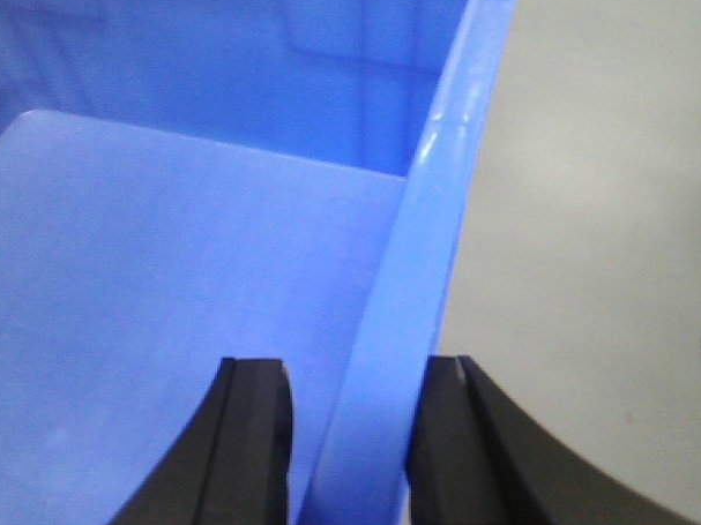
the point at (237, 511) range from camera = 8cm
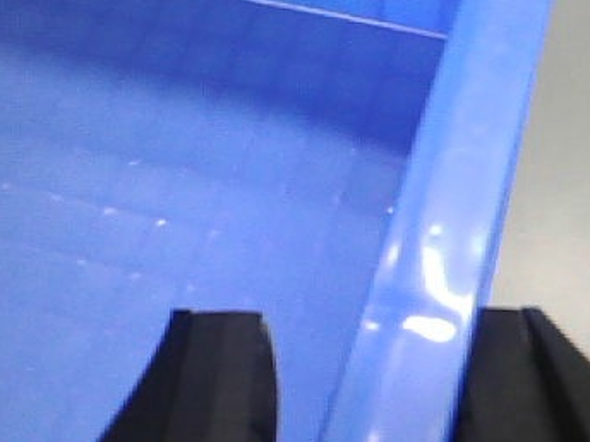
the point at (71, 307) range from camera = 29cm
